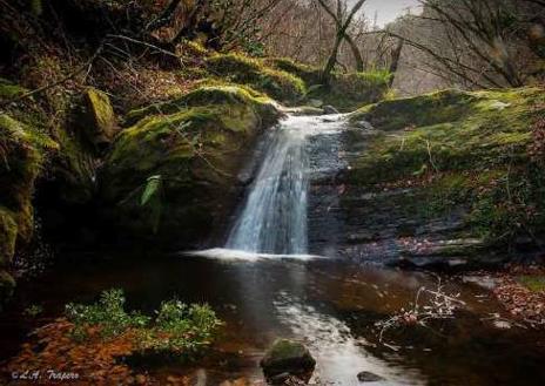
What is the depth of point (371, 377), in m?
5.496
